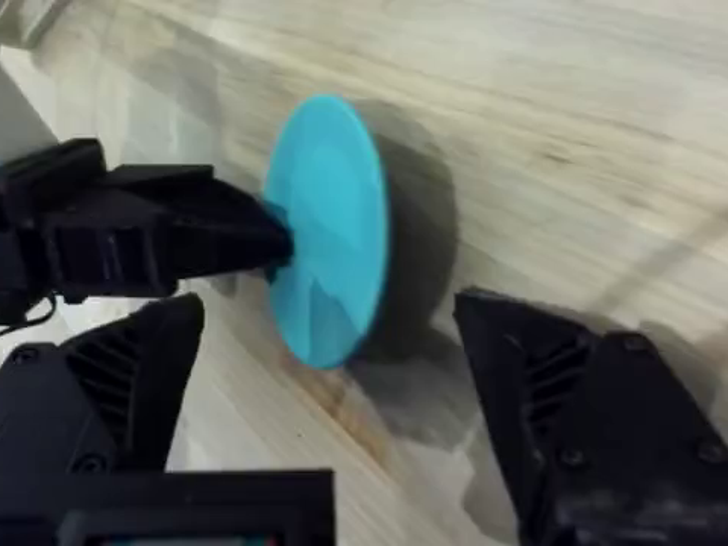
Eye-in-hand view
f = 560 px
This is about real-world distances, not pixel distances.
(1) Give an estimate of the distance between pixel [255, 147] and pixel [196, 282]. Answer in a sentence.
Solution: My estimate is 9.6 cm.
(2) I wonder if pixel [255, 147] is further away from the camera than pixel [602, 156]. Answer yes or no.
Solution: Yes
(3) please estimate depth for pixel [704, 251]
Tell me briefly.
Solution: Approximately 16.4 cm.
(4) From pixel [602, 156], how far is pixel [704, 251]? Tell me briefly.
Solution: Looks like 4.1 cm.
(5) Using depth, how far is pixel [407, 389] from pixel [322, 223]? Answer in a sentence.
Solution: It comes to 7.8 cm.
(6) Tell which is farther away: pixel [681, 276] or pixel [322, 223]. Answer in a sentence.
Solution: Pixel [322, 223] is the farther one.
(7) nearer the camera? pixel [196, 282] or pixel [407, 389]
Answer in a sentence.
Solution: Pixel [407, 389] sits closer.
